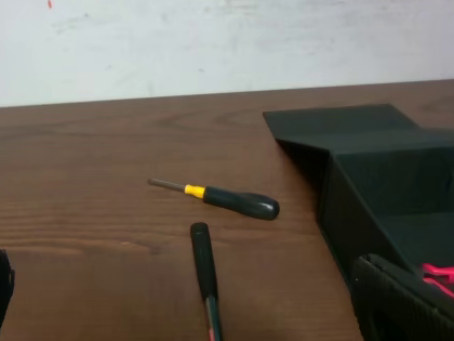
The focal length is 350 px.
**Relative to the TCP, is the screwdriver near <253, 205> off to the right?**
yes

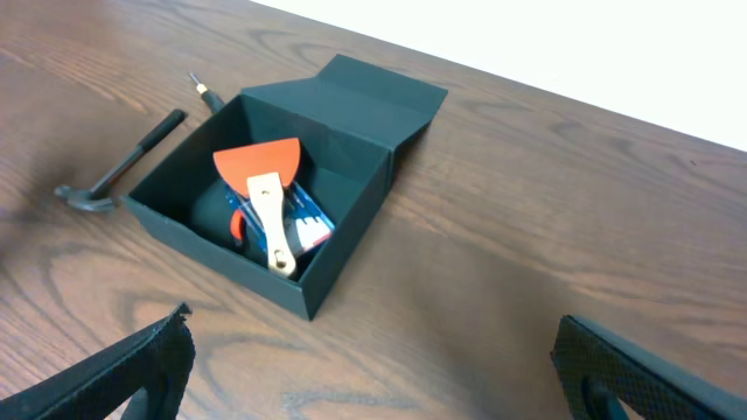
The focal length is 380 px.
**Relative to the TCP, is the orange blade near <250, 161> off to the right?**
no

